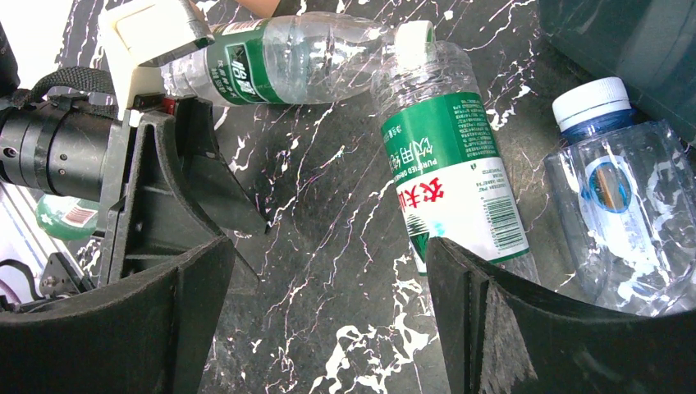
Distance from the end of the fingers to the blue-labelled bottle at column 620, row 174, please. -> 155 mm
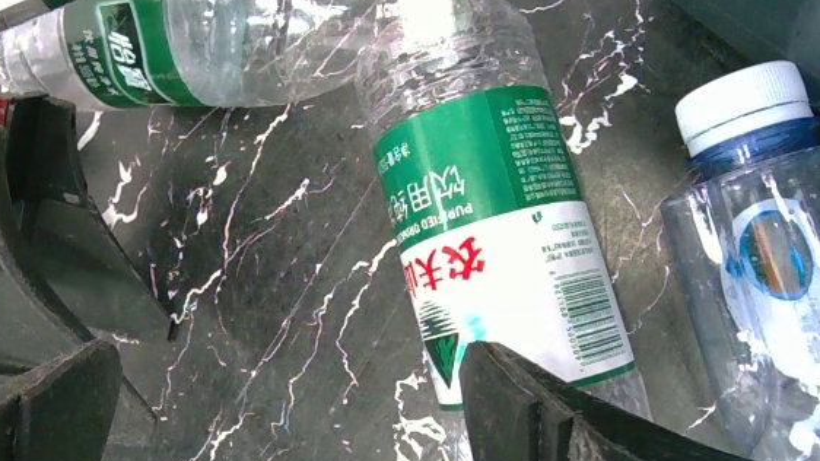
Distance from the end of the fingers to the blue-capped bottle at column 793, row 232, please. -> 145 mm
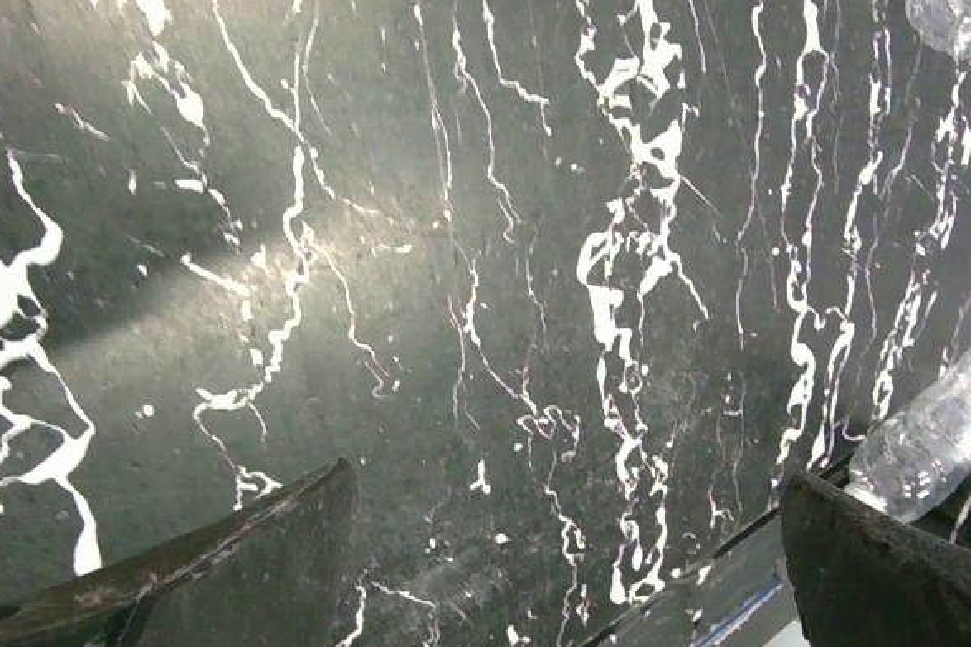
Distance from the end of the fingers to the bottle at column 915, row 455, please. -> 429 mm
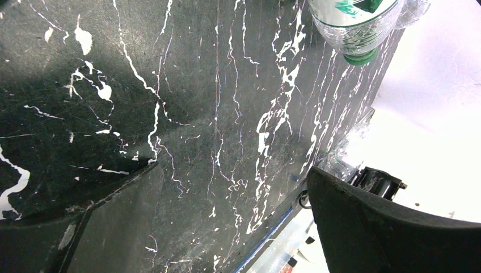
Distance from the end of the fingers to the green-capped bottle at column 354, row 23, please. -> 125 mm
